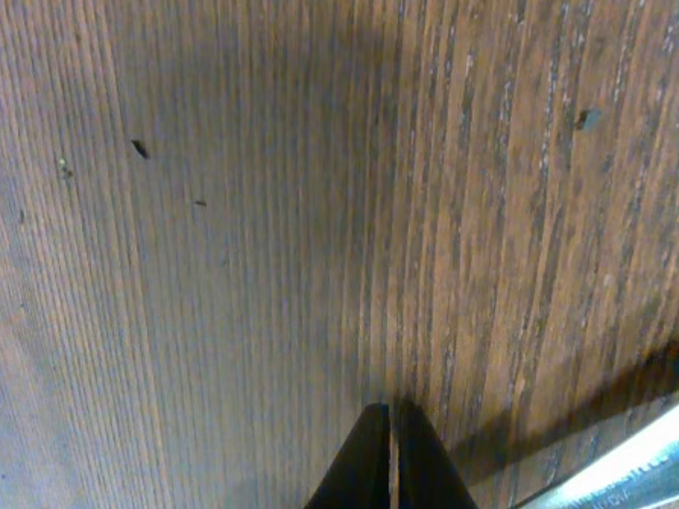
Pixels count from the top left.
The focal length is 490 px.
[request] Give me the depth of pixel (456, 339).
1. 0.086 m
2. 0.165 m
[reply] 1
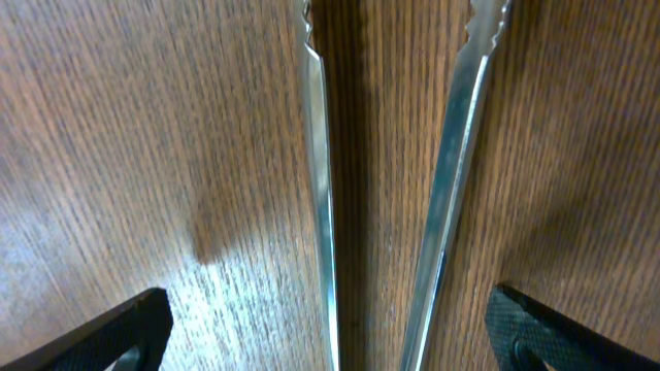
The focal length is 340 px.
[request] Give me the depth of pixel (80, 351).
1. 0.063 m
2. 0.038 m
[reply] 1
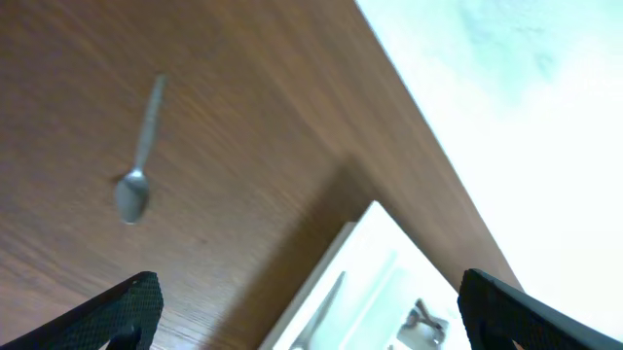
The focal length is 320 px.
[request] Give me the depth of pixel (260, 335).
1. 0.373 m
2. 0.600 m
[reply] 1
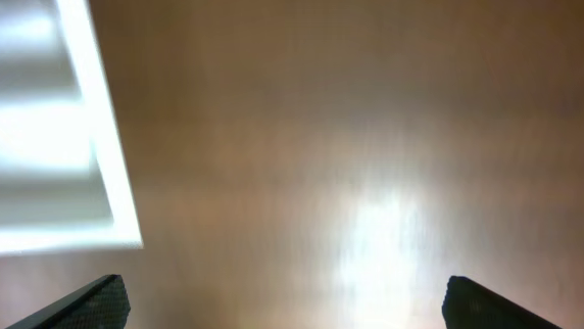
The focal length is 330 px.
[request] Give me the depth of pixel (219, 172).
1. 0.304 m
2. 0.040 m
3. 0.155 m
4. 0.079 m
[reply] 1
